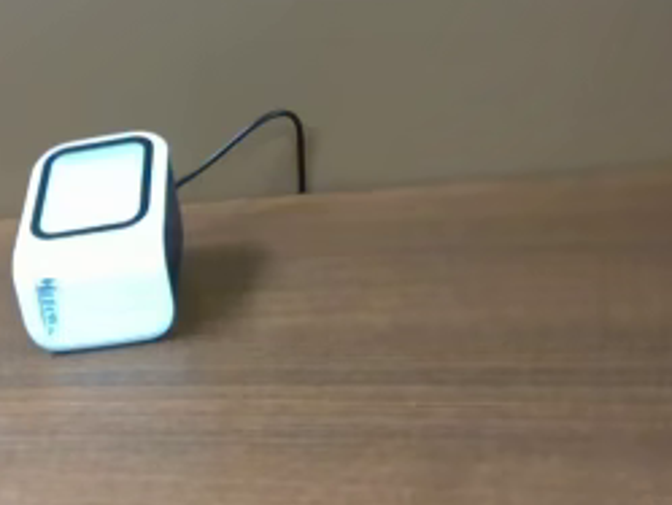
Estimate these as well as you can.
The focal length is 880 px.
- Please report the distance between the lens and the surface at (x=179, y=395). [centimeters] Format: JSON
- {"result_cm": 44.4}
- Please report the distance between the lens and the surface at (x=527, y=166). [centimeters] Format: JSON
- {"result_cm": 62.1}
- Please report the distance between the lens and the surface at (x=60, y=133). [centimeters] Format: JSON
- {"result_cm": 64.8}
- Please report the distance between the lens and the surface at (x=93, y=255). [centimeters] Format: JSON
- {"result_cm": 47.0}
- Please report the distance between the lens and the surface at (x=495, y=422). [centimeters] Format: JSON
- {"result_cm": 39.8}
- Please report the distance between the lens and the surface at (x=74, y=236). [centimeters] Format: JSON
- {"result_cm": 48.1}
